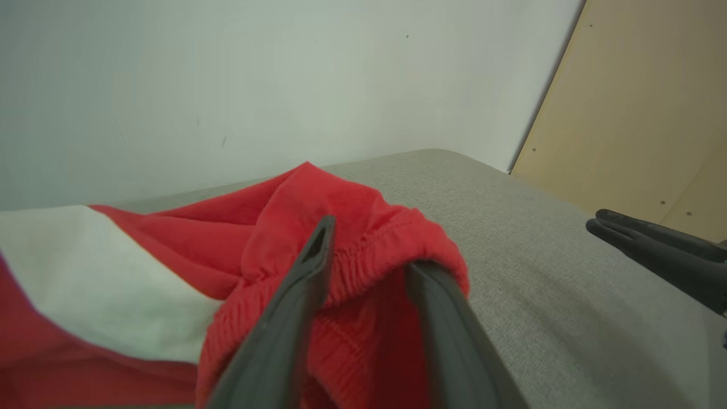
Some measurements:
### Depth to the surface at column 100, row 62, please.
Roughly 31.5 centimetres

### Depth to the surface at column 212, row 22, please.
Roughly 37.2 centimetres

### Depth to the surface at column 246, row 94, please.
Roughly 44.0 centimetres

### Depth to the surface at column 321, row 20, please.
Roughly 44.2 centimetres

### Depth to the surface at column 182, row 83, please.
Roughly 38.1 centimetres

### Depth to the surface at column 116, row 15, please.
Roughly 30.7 centimetres

